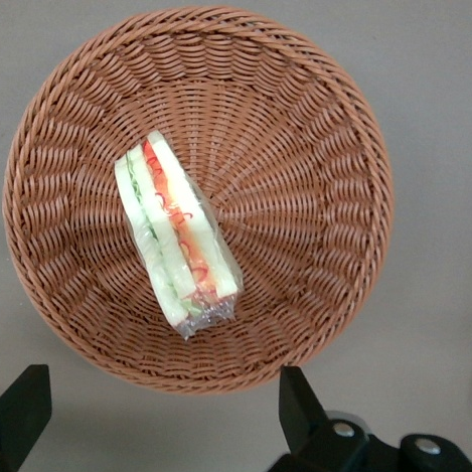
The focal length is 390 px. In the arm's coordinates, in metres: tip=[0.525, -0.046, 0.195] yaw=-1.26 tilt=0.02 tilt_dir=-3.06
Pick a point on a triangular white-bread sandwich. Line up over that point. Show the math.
Triangular white-bread sandwich: at (174, 237)
Where the gripper would land: (176, 314)
Gap right in the picture ~ -0.001 m
Gap up in the picture ~ 0.041 m
Picture right, in the arm's axes = (cos(yaw), sin(yaw)) = (cos(-1.26), sin(-1.26)) = (0.306, -0.952)
Picture up, in the arm's axes = (-sin(yaw), cos(yaw)) = (0.952, 0.306)
Move = gap right * picture right + gap up * picture up = -0.001 * (0.306, -0.952) + 0.041 * (0.952, 0.306) = (0.039, 0.013) m
New position = tip + move = (0.525, -0.046) + (0.039, 0.013) = (0.564, -0.033) m
Distance to move = sqrt(0.039**2 + 0.013**2) = 0.041 m
Lined up to begin with (within 0.02 m)? 0.041 >= 0.02, so no
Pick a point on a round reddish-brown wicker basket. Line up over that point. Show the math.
Round reddish-brown wicker basket: at (325, 151)
Where the gripper would land: (176, 314)
Gap right in the picture ~ 0.118 m
Gap up in the picture ~ 0.099 m
Picture right, in the arm's axes = (cos(yaw), sin(yaw)) = (cos(-1.26), sin(-1.26)) = (0.306, -0.952)
Picture up, in the arm's axes = (-sin(yaw), cos(yaw)) = (0.952, 0.306)
Move = gap right * picture right + gap up * picture up = 0.118 * (0.306, -0.952) + 0.099 * (0.952, 0.306) = (0.130, -0.082) m
New position = tip + move = (0.525, -0.046) + (0.130, -0.082) = (0.655, -0.128) m
Distance to move = sqrt(0.130**2 + (-0.082)**2) = 0.154 m
Lined up to begin with (within 0.02 m)? 0.154 >= 0.02, so no
